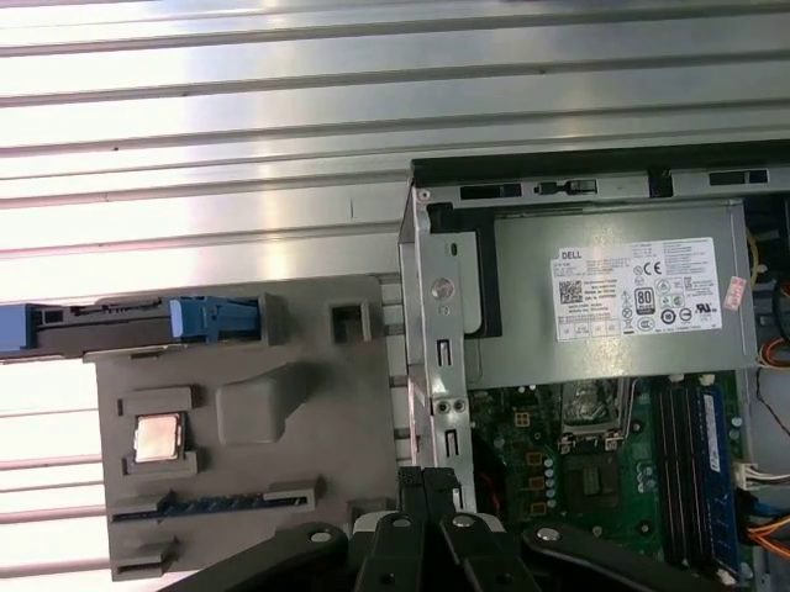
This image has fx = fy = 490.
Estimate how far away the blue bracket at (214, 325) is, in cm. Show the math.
Real size ≈ 2.3 cm
Edges: (214, 297), (214, 342)
Size in pixels = 342 − 297 = 45 px
Depth = focal length × real size / size in pixels = 490 × 2.3 / 45 = 25.0 cm
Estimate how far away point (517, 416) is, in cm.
34.9
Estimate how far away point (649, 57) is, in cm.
39.3
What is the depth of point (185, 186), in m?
0.380
